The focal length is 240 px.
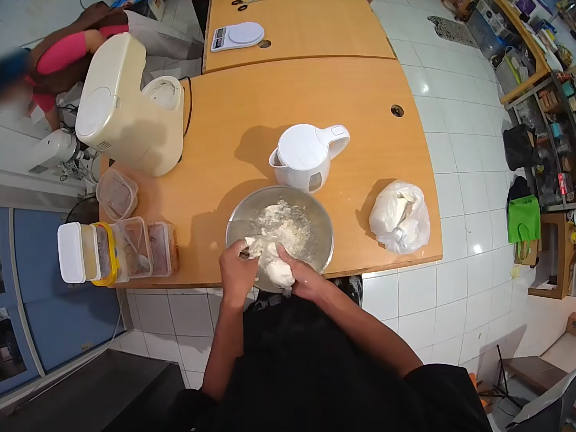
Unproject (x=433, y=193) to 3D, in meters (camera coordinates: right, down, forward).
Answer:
(0.467, -0.076, 0.679)

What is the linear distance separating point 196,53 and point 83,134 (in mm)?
1195

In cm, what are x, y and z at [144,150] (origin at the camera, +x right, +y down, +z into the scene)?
(-36.8, -17.4, 53.1)

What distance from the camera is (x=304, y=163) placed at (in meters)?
0.496

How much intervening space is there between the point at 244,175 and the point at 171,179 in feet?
0.796

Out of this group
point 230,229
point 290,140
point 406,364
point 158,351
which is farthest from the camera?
point 158,351

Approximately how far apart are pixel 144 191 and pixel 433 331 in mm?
1825

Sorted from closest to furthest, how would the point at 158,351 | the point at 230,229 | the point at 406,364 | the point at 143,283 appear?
the point at 406,364 < the point at 230,229 < the point at 143,283 < the point at 158,351

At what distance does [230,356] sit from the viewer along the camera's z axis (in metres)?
0.372

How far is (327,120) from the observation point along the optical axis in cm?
71.3

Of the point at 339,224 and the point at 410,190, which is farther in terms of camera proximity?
the point at 339,224

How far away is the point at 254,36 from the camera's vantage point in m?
0.696

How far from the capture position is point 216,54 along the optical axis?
0.729 metres

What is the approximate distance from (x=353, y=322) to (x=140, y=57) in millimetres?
794

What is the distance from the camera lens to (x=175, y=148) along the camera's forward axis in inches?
26.35

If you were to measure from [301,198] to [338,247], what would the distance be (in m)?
0.188

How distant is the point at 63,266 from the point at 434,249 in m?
1.077

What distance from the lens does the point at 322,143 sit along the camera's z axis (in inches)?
19.18

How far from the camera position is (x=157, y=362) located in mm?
1354

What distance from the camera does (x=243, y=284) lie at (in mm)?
424

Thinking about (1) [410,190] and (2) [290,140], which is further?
(1) [410,190]

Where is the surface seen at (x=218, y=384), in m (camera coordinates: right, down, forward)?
(-0.119, 0.298, 0.342)

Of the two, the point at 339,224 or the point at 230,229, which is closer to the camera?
the point at 230,229
